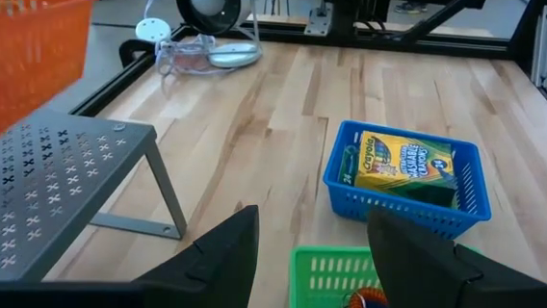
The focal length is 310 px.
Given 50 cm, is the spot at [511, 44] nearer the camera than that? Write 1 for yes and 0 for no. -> 0
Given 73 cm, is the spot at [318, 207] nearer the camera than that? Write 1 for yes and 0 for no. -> 1
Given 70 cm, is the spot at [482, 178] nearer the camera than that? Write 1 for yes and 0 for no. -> 1
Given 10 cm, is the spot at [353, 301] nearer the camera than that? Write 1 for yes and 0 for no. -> 0
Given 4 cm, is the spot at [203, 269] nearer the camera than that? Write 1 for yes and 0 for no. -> 0
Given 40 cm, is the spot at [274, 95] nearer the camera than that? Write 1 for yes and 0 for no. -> 0
